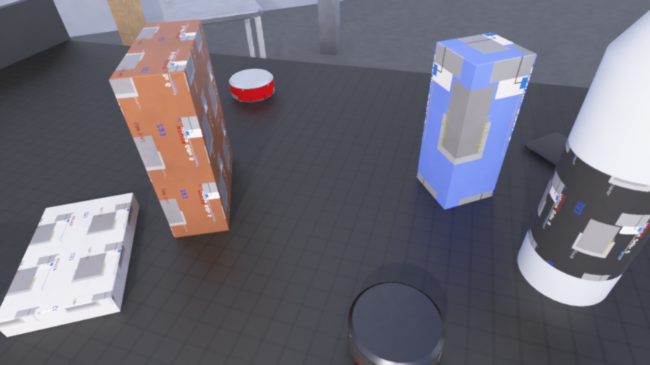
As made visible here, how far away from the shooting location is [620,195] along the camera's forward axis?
0.970 feet

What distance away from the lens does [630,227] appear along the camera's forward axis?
0.309 meters

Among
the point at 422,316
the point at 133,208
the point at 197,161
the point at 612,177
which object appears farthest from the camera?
the point at 133,208

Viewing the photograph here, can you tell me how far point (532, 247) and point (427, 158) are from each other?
16.7 centimetres

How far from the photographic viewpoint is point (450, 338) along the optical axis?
358 mm

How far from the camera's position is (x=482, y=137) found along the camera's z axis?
1.421 ft

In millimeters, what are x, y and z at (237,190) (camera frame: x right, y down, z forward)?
(-122, 12, 535)

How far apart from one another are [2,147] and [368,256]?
2.107 feet

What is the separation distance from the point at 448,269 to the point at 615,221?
161 millimetres

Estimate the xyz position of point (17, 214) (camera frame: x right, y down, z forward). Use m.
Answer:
(-0.411, 0.042, 0.515)

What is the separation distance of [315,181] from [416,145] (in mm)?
178

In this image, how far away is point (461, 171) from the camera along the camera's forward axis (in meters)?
0.457

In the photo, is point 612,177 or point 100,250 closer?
point 612,177

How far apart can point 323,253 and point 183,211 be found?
0.556 ft

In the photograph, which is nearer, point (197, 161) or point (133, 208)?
point (197, 161)

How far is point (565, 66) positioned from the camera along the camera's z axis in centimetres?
224.8

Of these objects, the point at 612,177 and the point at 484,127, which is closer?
the point at 612,177

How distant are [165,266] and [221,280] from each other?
0.235ft

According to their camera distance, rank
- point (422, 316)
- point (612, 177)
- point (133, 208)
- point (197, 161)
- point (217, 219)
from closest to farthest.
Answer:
point (612, 177)
point (422, 316)
point (197, 161)
point (217, 219)
point (133, 208)

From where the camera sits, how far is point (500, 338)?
1.170ft

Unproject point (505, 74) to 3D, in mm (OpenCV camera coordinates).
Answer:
(182, -109, 389)

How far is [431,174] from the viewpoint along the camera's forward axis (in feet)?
1.647

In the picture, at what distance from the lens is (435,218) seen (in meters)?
0.480
